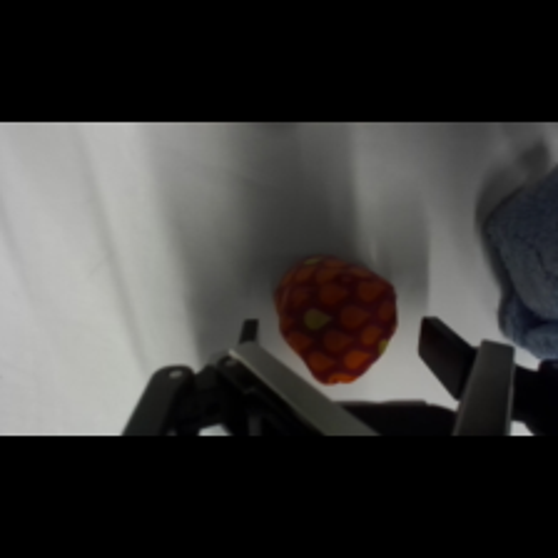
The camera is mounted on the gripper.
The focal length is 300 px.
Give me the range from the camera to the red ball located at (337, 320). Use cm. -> 15.6
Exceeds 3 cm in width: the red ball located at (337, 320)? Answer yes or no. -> yes
